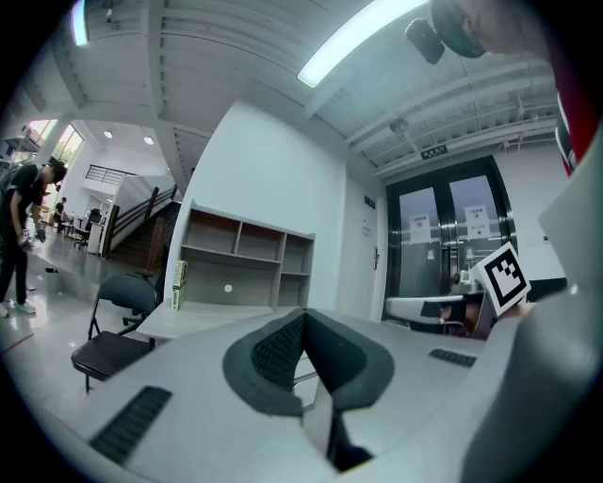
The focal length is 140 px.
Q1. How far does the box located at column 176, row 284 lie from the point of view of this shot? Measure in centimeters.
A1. The box located at column 176, row 284 sits about 51.7 centimeters away.

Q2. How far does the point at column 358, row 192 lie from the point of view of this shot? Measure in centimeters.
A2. The point at column 358, row 192 sits about 164.0 centimeters away.

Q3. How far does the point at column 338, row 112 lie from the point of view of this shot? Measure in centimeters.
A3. The point at column 338, row 112 sits about 126.4 centimeters away.

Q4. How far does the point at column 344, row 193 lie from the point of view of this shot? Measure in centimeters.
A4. The point at column 344, row 193 sits about 141.4 centimeters away.

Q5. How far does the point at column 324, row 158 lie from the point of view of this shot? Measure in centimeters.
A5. The point at column 324, row 158 sits about 133.6 centimeters away.

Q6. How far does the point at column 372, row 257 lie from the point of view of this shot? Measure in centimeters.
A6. The point at column 372, row 257 sits about 172.7 centimeters away.

